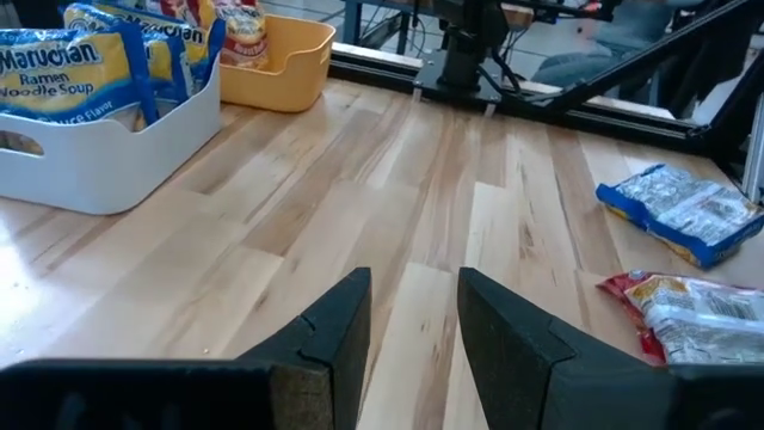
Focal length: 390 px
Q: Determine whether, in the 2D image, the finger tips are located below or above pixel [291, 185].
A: below
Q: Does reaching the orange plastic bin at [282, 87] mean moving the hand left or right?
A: left
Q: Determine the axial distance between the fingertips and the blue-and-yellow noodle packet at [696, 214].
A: 23.8 cm
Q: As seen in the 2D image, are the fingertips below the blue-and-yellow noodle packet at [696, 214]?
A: yes
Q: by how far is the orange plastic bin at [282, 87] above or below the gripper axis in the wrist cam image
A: 4.5 cm up
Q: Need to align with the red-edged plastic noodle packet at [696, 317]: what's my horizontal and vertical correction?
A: 19.0 cm to the right, then 8.8 cm down
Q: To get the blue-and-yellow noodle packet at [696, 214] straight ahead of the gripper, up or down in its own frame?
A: down
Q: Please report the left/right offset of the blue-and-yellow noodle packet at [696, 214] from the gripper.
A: 27.8 cm to the right
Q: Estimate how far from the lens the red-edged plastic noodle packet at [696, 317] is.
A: 24.6 cm
